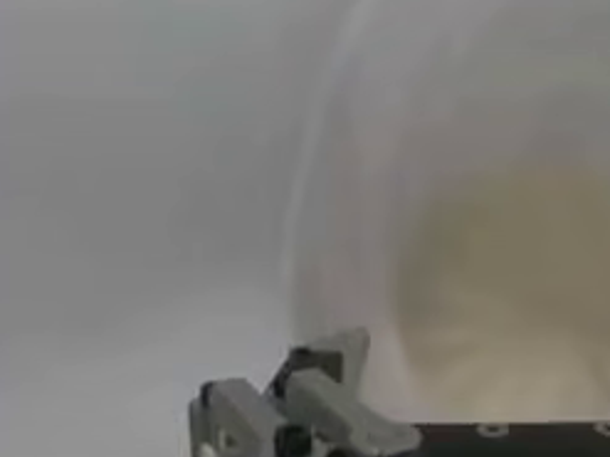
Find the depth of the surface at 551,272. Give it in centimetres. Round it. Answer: 24 cm.
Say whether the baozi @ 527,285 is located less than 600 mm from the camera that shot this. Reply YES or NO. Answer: YES.
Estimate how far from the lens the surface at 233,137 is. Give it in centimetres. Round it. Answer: 25 cm.
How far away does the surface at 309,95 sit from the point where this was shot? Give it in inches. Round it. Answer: 10 in.
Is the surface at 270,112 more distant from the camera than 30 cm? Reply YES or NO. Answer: NO.
